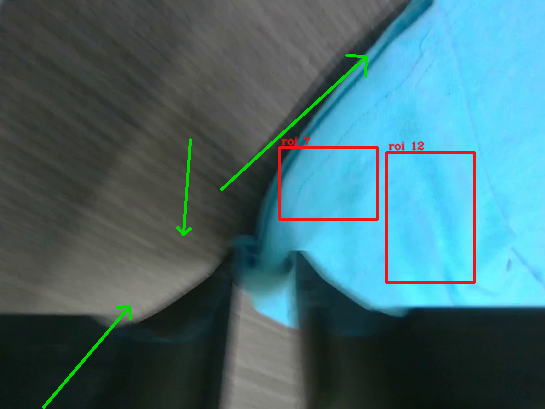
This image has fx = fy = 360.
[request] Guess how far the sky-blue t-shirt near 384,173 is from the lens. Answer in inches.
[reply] 6.2 inches
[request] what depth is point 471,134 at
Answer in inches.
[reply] 6.5 inches
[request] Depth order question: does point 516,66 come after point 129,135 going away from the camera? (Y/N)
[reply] Y
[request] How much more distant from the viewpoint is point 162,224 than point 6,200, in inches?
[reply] 0.9 inches
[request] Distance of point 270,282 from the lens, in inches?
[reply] 6.2 inches
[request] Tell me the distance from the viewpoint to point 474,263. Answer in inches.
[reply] 8.1 inches
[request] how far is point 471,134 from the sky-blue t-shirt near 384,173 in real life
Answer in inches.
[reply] 1.9 inches
